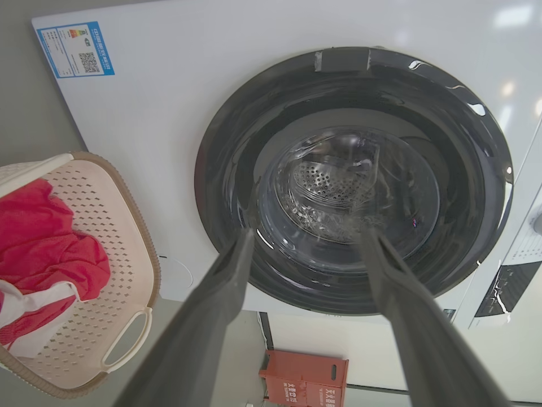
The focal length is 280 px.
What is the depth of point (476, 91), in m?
0.33
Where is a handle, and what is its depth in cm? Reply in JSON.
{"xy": [107, 368], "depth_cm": 38.6}
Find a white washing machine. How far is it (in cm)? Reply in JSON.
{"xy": [313, 120], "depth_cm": 38.3}
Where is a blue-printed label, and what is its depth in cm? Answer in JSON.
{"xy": [72, 43], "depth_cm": 37.3}
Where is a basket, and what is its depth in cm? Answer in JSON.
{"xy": [67, 369], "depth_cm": 37.0}
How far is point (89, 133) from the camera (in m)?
0.44
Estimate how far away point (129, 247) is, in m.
0.47
